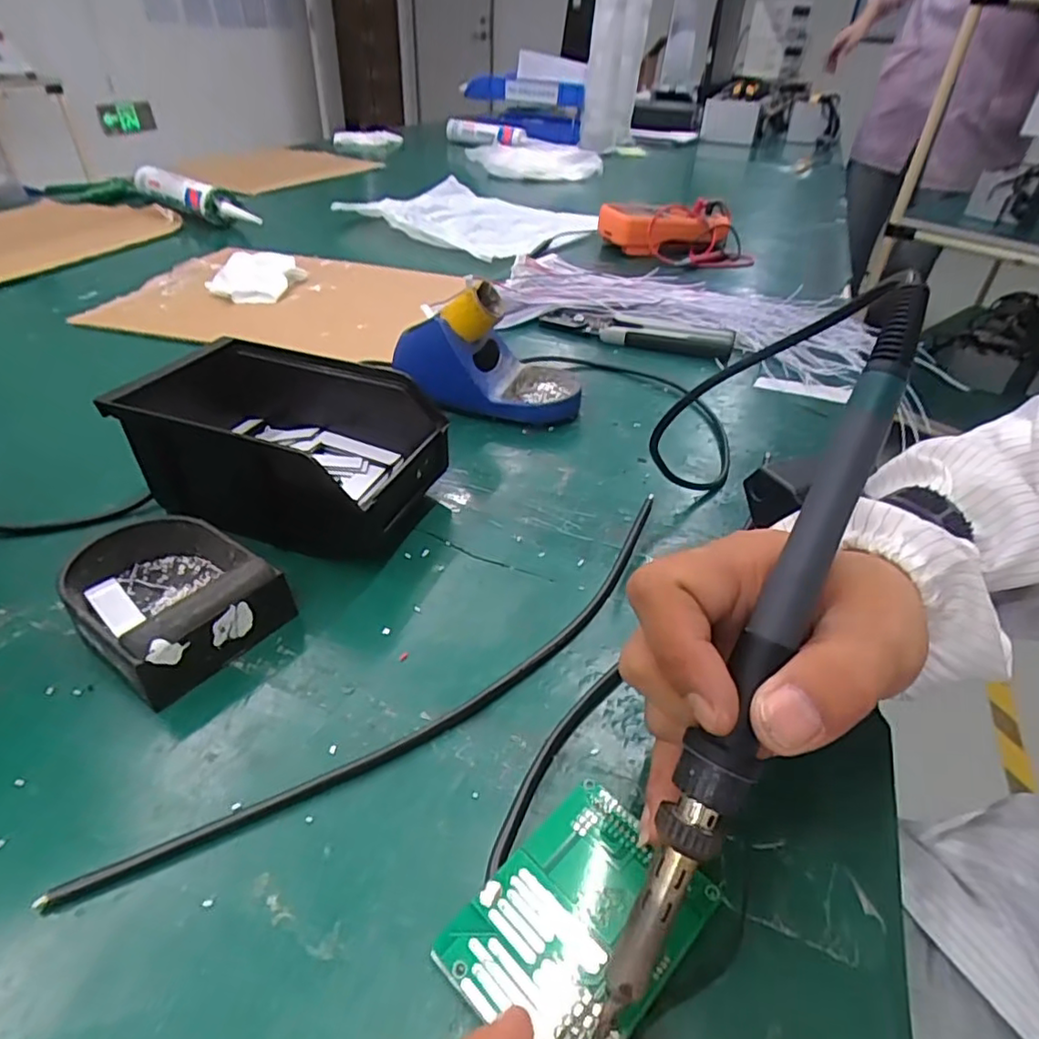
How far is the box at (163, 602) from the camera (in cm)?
30.9
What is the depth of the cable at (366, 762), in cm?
29.4
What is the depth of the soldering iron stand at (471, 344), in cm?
49.6
